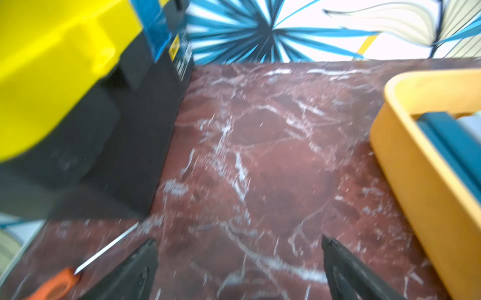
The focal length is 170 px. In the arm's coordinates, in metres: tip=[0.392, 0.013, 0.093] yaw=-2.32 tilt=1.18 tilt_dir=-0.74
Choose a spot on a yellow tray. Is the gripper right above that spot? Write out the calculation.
Yellow tray: pixel (426, 183)
Where the gripper would land: (242, 266)
Gap right in the picture: about 0.149 m
Gap up in the picture: about 0.043 m
Picture right, in the arm's axes = (cos(yaw), sin(yaw)) = (cos(-2.32), sin(-2.32)) = (-0.681, -0.732)
Picture up, in the arm's axes = (-sin(yaw), cos(yaw)) = (0.732, -0.681)
Move = gap right * picture right + gap up * picture up = 0.149 * (-0.681, -0.732) + 0.043 * (0.732, -0.681) = (-0.070, -0.138) m
Goal = tip + move = (0.392, 0.013) + (-0.070, -0.138) = (0.322, -0.125) m
Distance to move = sqrt((-0.070)^2 + (-0.138)^2) = 0.155 m
Lined up (within 0.02 m)? 0.155 >= 0.02, so no
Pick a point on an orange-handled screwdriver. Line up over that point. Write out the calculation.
Orange-handled screwdriver: pixel (61, 283)
Where the gripper would land: (242, 266)
Gap right in the picture: about -0.159 m
Gap up in the picture: about -0.011 m
Picture right, in the arm's axes = (cos(yaw), sin(yaw)) = (cos(-2.32), sin(-2.32)) = (-0.681, -0.732)
Picture up, in the arm's axes = (-sin(yaw), cos(yaw)) = (0.732, -0.681)
Move = gap right * picture right + gap up * picture up = -0.159 * (-0.681, -0.732) + (-0.011) * (0.732, -0.681) = (0.100, 0.124) m
Goal = tip + move = (0.392, 0.013) + (0.100, 0.124) = (0.492, 0.137) m
Distance to move = sqrt(0.100^2 + 0.124^2) = 0.159 m
Lined up to begin with (within 0.02 m)? 0.159 >= 0.02, so no
